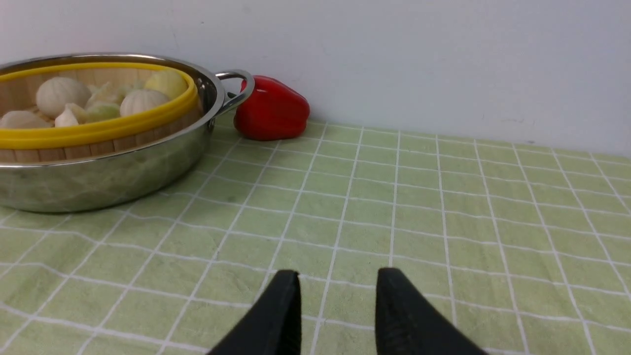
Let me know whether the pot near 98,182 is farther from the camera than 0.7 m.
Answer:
no
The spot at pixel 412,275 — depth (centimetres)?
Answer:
I'd estimate 35.9 cm.
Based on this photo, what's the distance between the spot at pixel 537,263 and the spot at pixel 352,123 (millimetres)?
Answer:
My estimate is 302 mm.
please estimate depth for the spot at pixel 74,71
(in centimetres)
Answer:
51.6 cm from the camera.
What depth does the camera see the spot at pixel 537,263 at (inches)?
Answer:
Its depth is about 14.9 in.
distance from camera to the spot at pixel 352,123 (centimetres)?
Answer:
It's roughly 59.9 cm from the lens.
